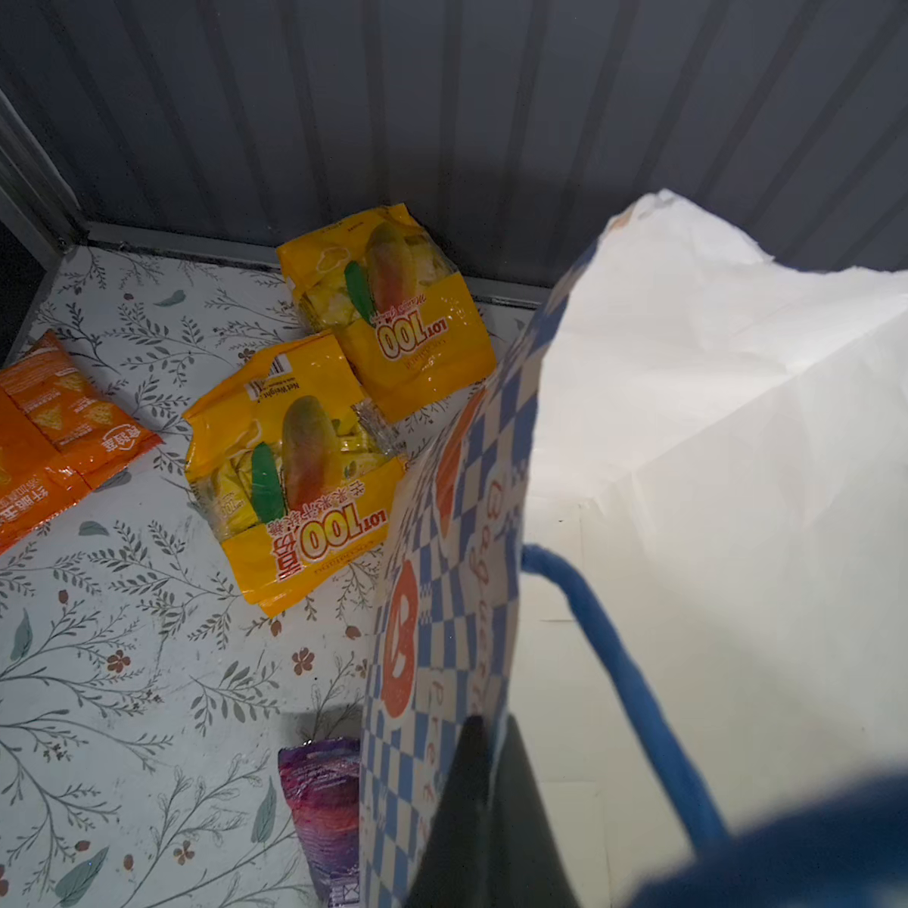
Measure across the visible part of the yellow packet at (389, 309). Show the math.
True span ≈ 17.5 cm
Edge pixels: (345, 219), (434, 402)
Apparent span = √((434 − 345)² + (402 − 219)²) = 203 px
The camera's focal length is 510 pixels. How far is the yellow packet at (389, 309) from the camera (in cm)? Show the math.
Distance = focal length × true span / apparent span = 510 × 17.5 / 203 = 44.0 cm
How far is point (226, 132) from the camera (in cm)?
42.8
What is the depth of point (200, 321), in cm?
47.2
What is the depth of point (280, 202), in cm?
48.9
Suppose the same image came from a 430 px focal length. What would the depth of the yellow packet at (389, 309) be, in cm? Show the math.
Distance = focal length × true span / apparent span = 430 × 17.5 / 203 = 37.1 cm
